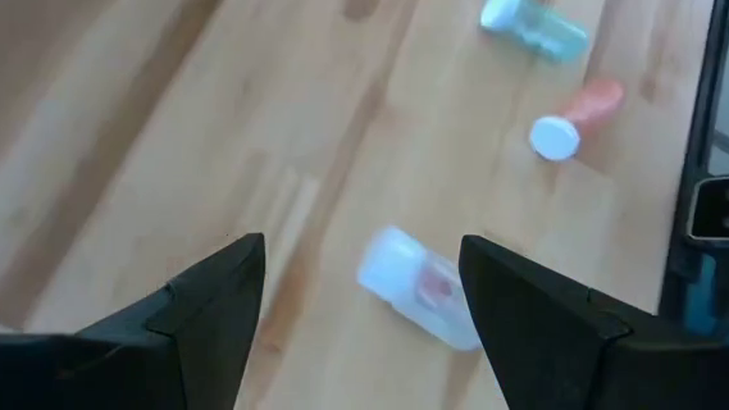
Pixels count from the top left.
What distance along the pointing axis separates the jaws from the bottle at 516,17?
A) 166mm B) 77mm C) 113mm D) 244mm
A)

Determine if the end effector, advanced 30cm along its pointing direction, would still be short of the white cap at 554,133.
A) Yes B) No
B)

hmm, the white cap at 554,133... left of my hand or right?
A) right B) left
A)

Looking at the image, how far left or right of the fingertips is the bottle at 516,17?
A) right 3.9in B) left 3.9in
A)

